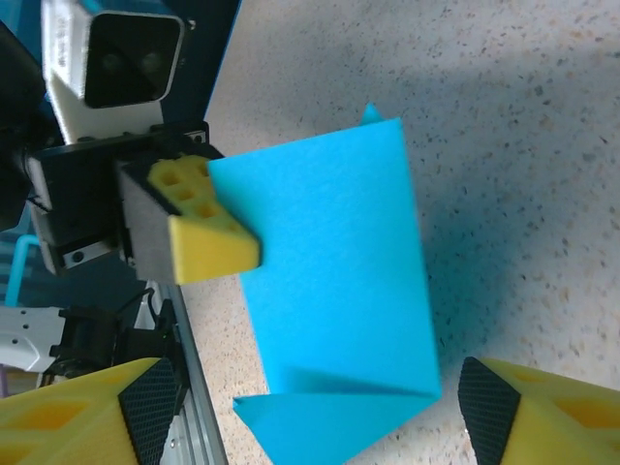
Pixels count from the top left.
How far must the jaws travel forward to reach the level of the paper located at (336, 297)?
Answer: 5.3 cm.
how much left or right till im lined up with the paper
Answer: 0.8 cm to the right.
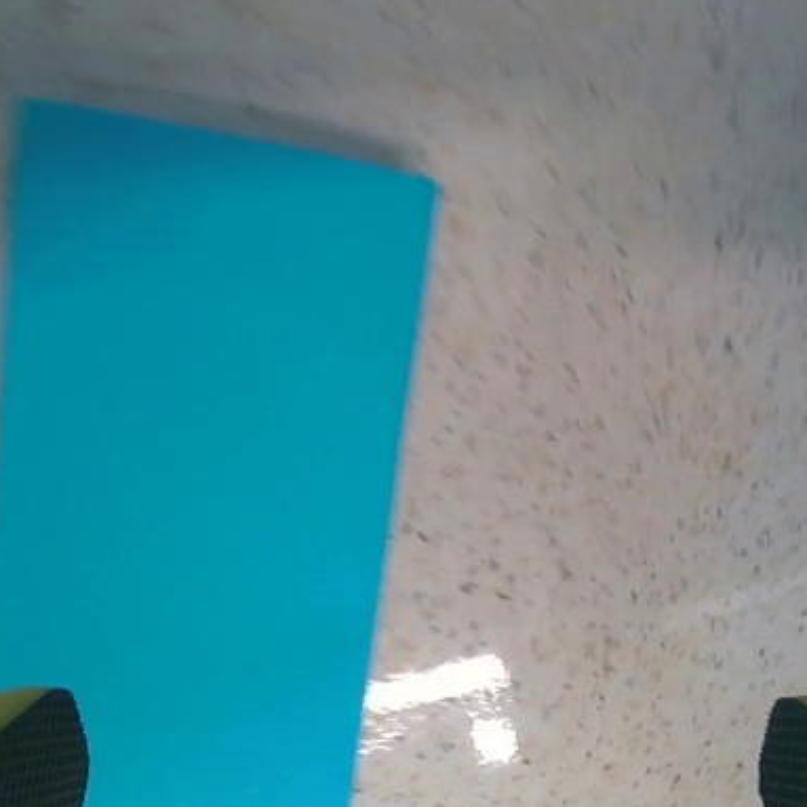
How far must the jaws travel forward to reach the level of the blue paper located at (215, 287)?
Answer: 12.1 cm.
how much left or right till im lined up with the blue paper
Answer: 5.0 cm to the left.
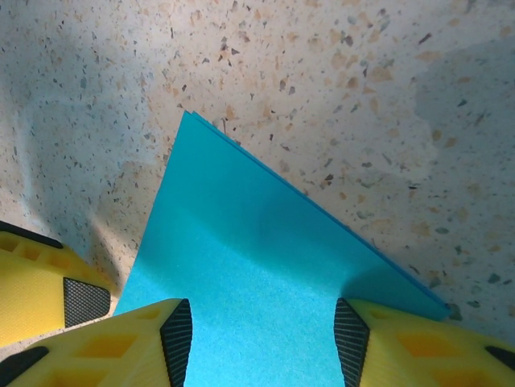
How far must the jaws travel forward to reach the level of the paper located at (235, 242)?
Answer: 2.2 cm.
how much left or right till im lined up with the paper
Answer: 0.9 cm to the left.
